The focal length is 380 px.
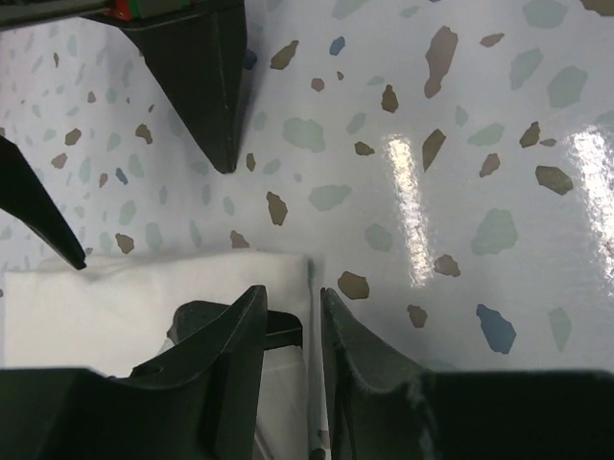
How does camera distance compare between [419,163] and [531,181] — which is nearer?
[531,181]

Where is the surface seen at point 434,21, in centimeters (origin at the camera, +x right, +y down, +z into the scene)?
(5.4, -9.4, 16.4)

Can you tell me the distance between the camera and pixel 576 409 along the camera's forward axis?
0.032 m

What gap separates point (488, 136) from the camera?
151 millimetres

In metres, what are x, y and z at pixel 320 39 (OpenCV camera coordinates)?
(0.004, -0.099, 0.190)

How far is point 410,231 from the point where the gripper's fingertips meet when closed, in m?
0.058

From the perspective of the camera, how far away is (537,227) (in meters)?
0.141

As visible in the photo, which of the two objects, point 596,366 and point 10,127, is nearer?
point 596,366

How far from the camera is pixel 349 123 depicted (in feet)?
0.588

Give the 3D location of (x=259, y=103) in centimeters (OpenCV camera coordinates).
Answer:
(-2.9, -7.1, 20.4)

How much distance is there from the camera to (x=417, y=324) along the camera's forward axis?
15.8 cm

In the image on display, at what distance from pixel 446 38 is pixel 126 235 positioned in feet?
0.718

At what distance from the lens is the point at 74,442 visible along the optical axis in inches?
1.29

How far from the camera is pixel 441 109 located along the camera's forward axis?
0.160 metres

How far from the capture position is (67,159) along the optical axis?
0.284m

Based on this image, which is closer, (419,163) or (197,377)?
(197,377)

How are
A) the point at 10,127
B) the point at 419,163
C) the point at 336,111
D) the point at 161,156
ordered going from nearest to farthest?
the point at 419,163 → the point at 336,111 → the point at 161,156 → the point at 10,127

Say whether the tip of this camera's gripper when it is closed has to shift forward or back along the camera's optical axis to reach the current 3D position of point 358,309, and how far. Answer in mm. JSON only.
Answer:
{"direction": "forward", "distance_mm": 22}

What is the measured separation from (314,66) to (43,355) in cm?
23.8

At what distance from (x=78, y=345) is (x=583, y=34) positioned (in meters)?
0.291

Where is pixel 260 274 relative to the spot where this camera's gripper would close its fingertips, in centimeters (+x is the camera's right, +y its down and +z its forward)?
(-1.7, -0.4, 3.1)

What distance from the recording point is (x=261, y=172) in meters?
0.200

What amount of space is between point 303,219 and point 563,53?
0.126 meters

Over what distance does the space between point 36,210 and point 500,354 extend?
17.9 cm

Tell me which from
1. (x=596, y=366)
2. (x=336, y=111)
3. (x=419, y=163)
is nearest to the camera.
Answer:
(x=596, y=366)

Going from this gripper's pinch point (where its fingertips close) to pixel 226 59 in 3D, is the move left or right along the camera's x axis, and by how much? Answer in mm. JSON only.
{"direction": "left", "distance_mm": 32}

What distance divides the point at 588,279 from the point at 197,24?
0.186m
